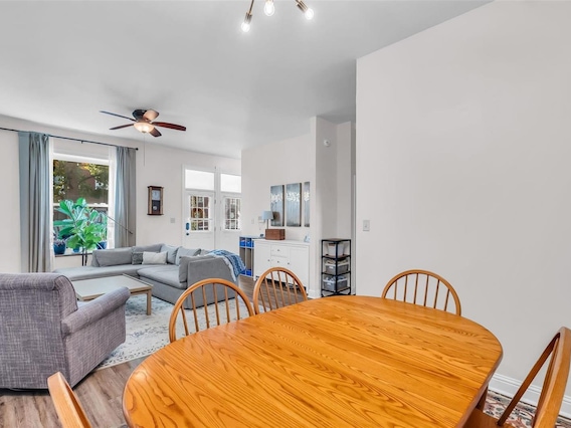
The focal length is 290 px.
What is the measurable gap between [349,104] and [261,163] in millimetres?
2686

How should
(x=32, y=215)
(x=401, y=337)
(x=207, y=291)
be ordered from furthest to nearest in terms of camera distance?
(x=32, y=215)
(x=207, y=291)
(x=401, y=337)

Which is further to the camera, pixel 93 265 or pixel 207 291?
pixel 93 265

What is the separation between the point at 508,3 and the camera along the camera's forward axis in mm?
2021

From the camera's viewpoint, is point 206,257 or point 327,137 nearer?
point 206,257

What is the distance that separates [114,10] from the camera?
2213 mm

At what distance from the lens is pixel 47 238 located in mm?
4819

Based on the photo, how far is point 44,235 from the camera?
4788 millimetres

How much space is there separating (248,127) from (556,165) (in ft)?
13.5

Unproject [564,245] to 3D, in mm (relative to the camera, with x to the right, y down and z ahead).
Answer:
(1726, 196, 1830)

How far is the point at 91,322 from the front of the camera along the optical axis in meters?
2.18

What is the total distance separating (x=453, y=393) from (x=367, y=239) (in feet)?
6.48

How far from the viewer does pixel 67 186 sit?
17.5 feet

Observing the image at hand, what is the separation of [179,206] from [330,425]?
6.53 meters

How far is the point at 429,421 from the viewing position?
672 millimetres

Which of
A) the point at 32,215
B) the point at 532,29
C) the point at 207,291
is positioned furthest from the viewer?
the point at 32,215

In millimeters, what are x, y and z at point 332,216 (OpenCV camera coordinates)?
(758, 40, 4783)

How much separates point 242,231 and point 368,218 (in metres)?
4.38

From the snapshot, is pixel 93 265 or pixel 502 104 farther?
pixel 93 265

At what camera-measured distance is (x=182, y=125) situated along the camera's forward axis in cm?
494

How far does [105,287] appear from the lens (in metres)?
3.54

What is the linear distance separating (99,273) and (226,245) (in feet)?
10.8

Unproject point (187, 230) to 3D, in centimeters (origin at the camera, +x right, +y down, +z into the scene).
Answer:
(-226, 38, 675)
